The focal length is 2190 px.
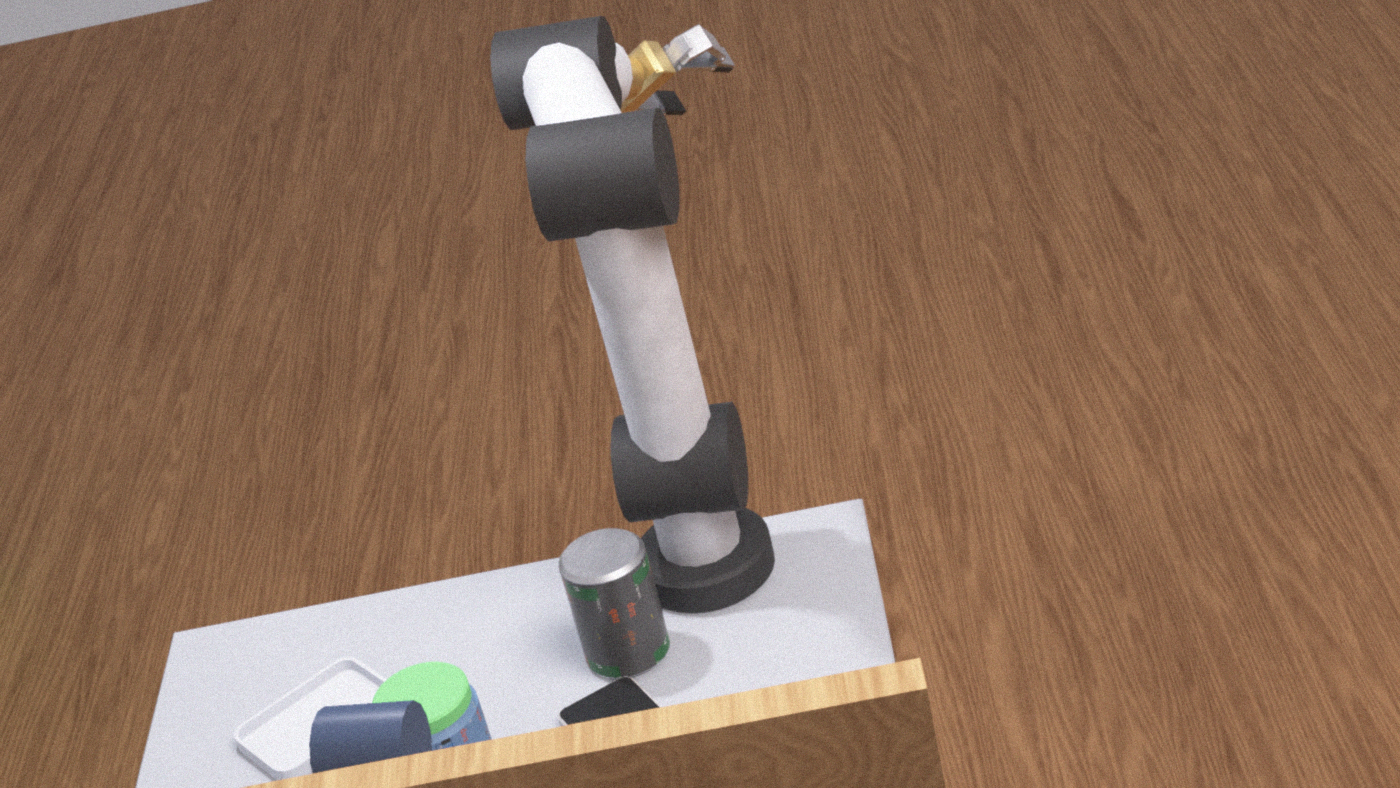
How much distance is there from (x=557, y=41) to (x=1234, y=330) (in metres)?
1.918

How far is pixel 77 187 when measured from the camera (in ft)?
16.705

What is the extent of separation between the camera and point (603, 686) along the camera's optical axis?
184.7cm

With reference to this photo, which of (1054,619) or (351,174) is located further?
(351,174)

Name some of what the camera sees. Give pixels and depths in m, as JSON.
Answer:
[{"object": "can", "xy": [614, 603], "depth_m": 1.803}]

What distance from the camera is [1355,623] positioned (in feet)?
9.690

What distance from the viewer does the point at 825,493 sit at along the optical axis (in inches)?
136.07

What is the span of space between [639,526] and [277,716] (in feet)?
5.281

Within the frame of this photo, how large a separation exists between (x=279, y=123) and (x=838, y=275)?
1.744m

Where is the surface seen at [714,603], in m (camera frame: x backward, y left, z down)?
(-1.894, -0.013, 0.182)

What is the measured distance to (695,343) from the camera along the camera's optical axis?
12.884ft

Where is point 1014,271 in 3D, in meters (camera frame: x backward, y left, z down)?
(-3.913, -0.563, -0.219)

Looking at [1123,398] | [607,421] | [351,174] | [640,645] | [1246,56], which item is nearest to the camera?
[640,645]

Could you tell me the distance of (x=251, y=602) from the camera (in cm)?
352.4

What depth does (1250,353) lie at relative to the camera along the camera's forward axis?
139.57 inches

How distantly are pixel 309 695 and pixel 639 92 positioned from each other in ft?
2.158

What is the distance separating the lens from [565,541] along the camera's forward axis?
349.0cm

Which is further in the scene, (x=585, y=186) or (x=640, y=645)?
(x=640, y=645)
